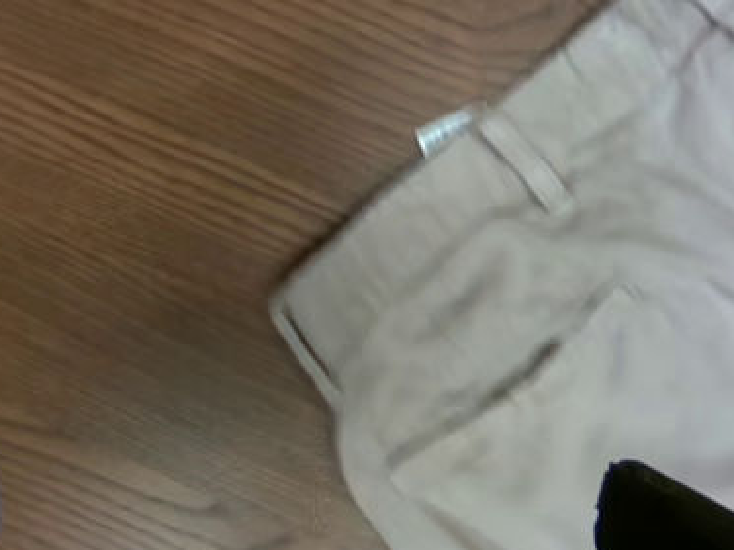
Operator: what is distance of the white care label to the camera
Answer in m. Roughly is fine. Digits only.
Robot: 0.30
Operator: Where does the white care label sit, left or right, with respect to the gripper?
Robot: right
